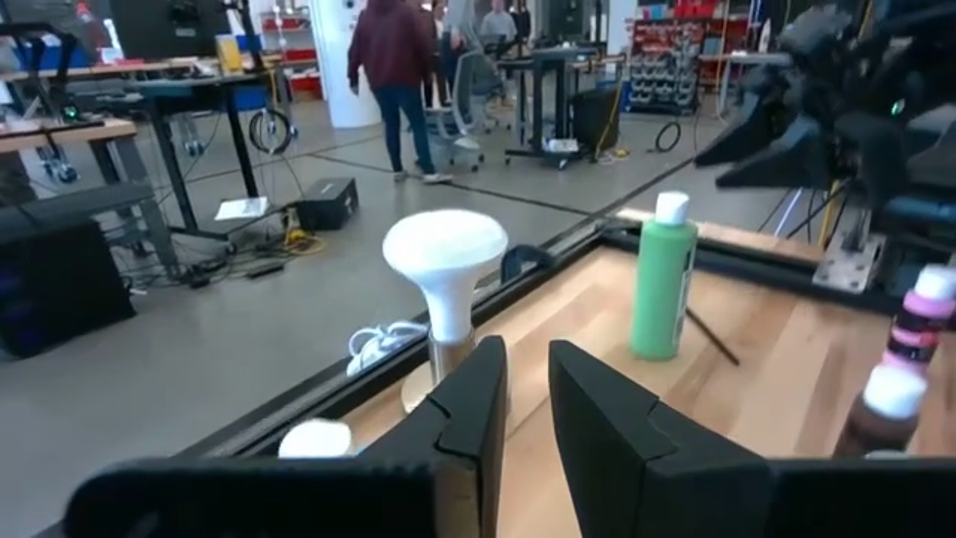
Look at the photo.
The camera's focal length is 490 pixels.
Query: How far forward until the jaws are level with the green bottle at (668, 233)?
Result: 318 mm
Query: gripper has to go right for the green bottle? Return a boolean.
Result: true
